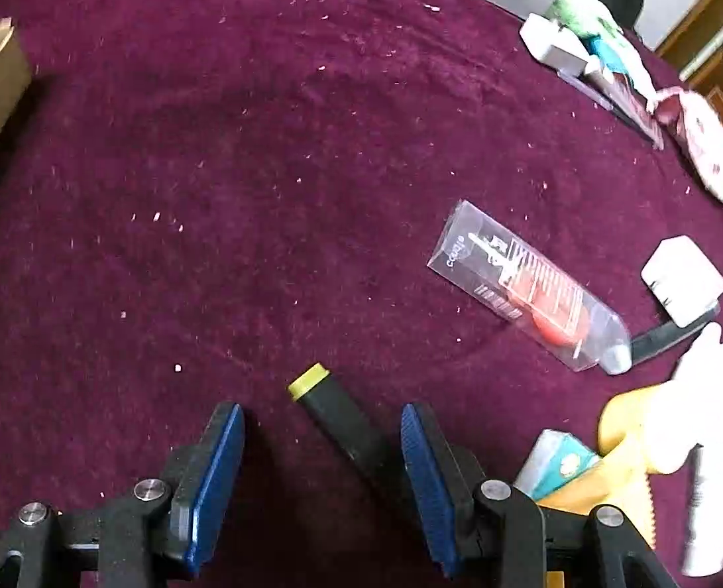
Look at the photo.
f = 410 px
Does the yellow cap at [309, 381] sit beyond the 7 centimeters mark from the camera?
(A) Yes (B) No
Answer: A
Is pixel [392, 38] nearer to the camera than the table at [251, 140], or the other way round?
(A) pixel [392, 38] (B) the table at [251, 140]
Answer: B
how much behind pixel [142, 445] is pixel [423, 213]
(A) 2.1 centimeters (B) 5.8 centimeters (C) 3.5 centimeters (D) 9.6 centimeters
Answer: B
